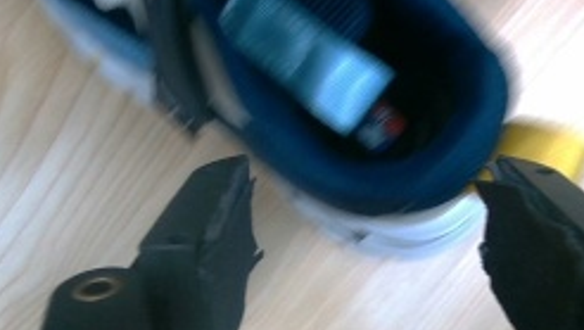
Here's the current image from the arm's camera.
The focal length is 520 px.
Need depth of the spot at pixel [328, 262] from the camera.
[1] 37 cm
[2] 12 cm
[3] 21 cm

[3]

Could you estimate how much farther the spot at pixel [167, 129] is from the camera than the spot at pixel [540, 179]?
[1] 7 cm
[2] 12 cm

[2]

which one is more distant the spot at pixel [181, 226] or the spot at pixel [53, 3]
[1] the spot at pixel [181, 226]
[2] the spot at pixel [53, 3]

[2]

Tell which is farther away: the spot at pixel [176, 238] or the spot at pixel [411, 283].
[1] the spot at pixel [176, 238]
[2] the spot at pixel [411, 283]

[2]

